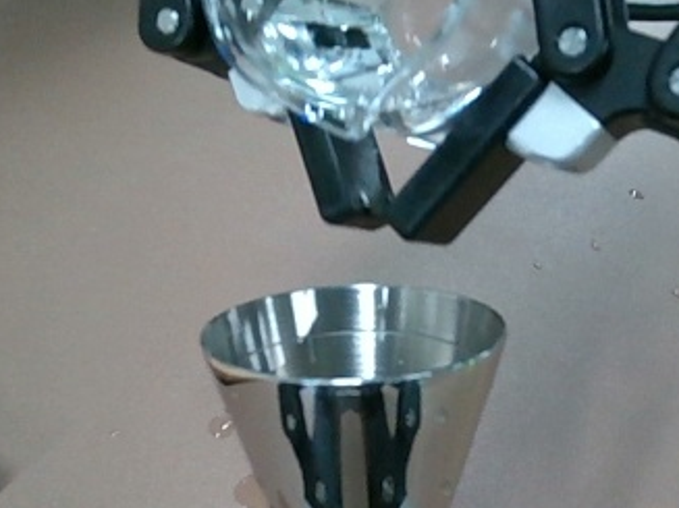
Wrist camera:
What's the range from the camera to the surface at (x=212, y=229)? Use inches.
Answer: Approximately 14 inches.
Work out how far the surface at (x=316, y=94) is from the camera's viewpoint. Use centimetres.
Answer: Approximately 17 centimetres.
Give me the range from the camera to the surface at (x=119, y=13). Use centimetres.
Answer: Approximately 50 centimetres.
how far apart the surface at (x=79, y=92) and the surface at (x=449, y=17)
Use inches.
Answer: Approximately 12 inches.
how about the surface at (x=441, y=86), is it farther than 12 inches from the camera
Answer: No.
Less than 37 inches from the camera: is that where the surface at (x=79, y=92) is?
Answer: Yes.
